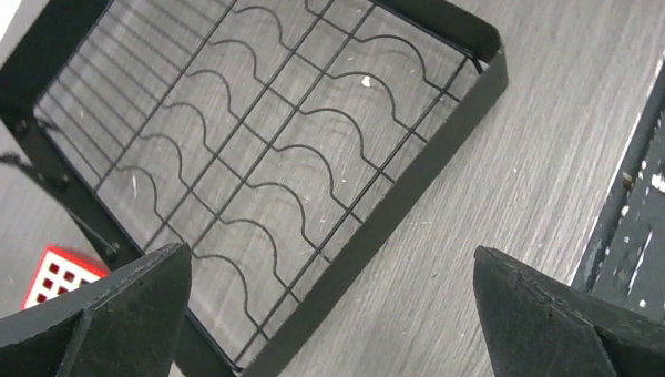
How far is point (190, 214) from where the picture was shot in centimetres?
41.8

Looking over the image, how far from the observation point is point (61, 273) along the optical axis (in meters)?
0.416

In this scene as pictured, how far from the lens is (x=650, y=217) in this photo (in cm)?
28.2

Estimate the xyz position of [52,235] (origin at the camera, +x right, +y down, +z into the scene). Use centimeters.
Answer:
(-28.2, 4.8, 48.2)

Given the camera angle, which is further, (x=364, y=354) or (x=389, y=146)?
(x=389, y=146)

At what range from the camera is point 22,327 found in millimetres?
83

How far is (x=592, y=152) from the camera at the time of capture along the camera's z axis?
12.01 inches

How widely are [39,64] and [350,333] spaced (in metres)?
0.417

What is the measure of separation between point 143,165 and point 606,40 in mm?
392

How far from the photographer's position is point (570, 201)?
11.91 inches

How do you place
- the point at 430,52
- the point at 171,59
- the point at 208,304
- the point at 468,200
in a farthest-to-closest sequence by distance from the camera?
the point at 171,59, the point at 208,304, the point at 430,52, the point at 468,200

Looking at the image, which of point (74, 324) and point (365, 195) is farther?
point (365, 195)

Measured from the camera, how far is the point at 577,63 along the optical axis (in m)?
0.323

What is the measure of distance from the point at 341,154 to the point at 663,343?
12.25 inches

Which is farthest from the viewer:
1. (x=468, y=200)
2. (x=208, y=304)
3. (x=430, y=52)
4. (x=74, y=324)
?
(x=208, y=304)

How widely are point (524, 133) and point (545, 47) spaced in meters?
0.065

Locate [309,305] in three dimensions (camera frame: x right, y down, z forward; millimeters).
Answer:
(-14, 71, 290)

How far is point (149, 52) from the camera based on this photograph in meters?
0.481

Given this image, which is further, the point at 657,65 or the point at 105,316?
the point at 657,65

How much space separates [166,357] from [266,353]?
0.542 feet

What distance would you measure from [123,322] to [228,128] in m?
0.334

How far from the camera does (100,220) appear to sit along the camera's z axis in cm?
40.0

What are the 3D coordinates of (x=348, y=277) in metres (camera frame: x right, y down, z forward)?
(0.010, 0.057, 0.306)
